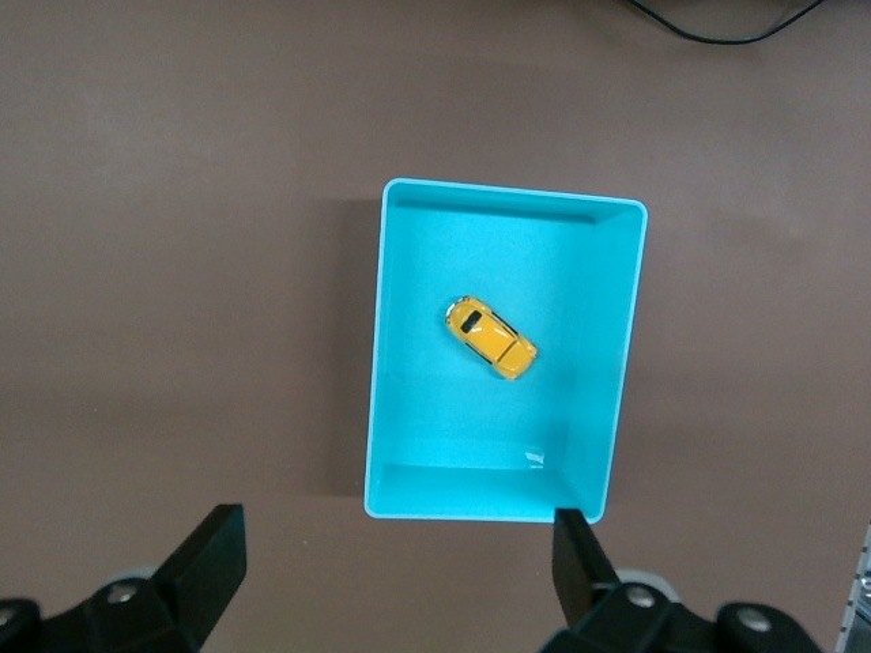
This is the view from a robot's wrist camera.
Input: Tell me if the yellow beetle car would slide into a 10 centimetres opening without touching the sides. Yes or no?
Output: yes
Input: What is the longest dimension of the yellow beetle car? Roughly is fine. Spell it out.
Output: ten centimetres
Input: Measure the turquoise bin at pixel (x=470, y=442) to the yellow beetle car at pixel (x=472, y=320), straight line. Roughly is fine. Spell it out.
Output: fifteen centimetres
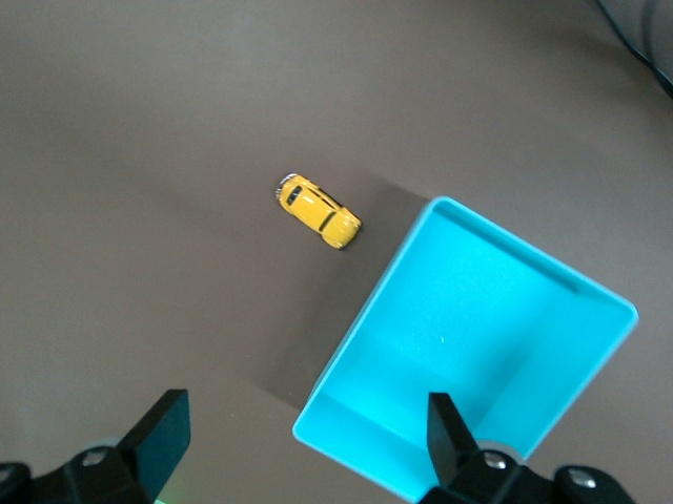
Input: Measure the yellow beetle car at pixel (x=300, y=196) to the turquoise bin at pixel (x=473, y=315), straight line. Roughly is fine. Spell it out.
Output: twenty-seven centimetres
